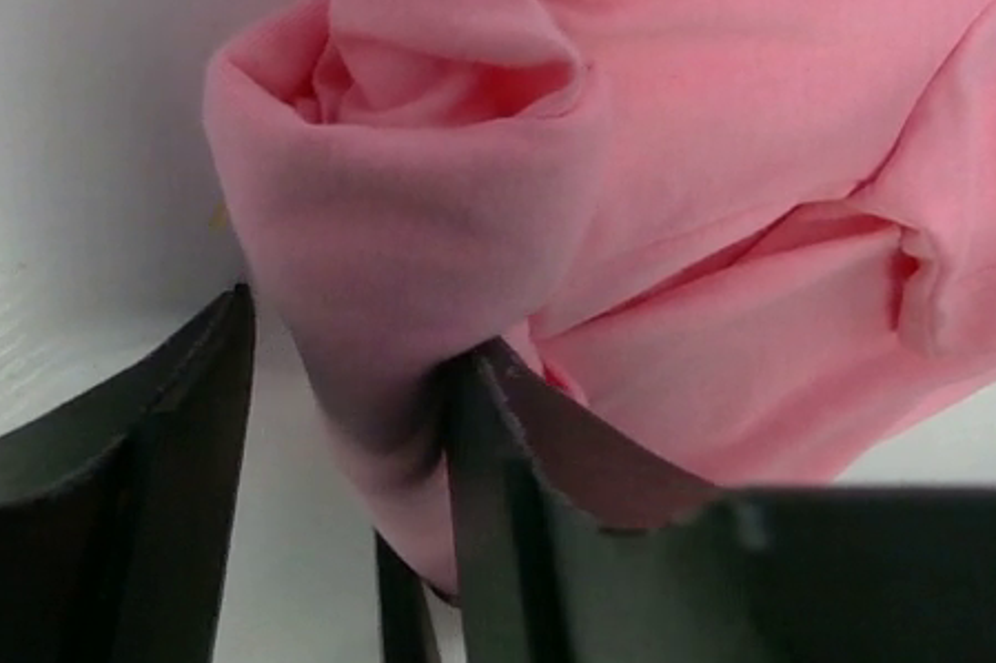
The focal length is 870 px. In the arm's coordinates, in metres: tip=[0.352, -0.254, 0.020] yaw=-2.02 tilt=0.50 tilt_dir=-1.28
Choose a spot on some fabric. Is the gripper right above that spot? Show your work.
Fabric: at (719, 120)
Going straight down, the gripper lands at: (348, 317)
Gap right in the picture ≈ 0.074 m
Gap up in the picture ≈ 0.024 m
Picture right, in the arm's axes = (cos(yaw), sin(yaw)) = (cos(-2.02), sin(-2.02)) = (-0.434, -0.901)
Picture up, in the arm's axes = (-sin(yaw), cos(yaw)) = (0.901, -0.434)
Move = gap right * picture right + gap up * picture up = 0.074 * (-0.434, -0.901) + 0.024 * (0.901, -0.434) = (-0.010, -0.077) m
Target = tip + move = (0.352, -0.254) + (-0.010, -0.077) = (0.342, -0.331) m
Length of the move = sqrt((-0.010)^2 + (-0.077)^2) = 0.078 m
Lined up (within 0.02 m)? 0.078 >= 0.02, so no
